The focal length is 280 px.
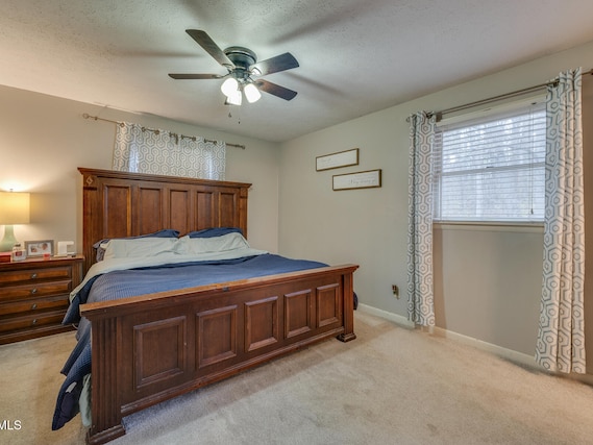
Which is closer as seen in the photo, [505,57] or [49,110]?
[505,57]

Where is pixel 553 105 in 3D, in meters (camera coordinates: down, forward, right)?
(-0.89, 2.09, 1.97)

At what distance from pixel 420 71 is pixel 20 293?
4235 mm

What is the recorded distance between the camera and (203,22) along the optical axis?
1859 mm

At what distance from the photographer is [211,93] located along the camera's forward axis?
2.91m

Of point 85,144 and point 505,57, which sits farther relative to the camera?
point 85,144

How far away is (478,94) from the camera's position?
2.59m

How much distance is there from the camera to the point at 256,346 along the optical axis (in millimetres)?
2110

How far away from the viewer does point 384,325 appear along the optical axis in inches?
122

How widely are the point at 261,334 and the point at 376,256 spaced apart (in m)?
1.88

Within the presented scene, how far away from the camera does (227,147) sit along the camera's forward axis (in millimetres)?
4351

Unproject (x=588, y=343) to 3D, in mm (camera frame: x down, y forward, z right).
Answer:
(896, 2027, 2164)

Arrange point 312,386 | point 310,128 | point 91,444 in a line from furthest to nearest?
point 310,128, point 312,386, point 91,444

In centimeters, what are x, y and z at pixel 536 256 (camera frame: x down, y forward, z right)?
(28, 226, 197)

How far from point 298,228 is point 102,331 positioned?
3.32 m

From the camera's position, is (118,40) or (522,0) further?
(118,40)

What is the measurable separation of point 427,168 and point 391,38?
1.31m

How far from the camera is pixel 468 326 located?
2659 mm

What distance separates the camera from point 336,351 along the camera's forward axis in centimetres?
248

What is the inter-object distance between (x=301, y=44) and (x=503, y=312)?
2814 millimetres

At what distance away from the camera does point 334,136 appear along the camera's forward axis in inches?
157

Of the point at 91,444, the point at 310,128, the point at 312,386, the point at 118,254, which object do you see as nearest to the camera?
the point at 91,444

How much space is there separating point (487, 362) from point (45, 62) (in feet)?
14.8
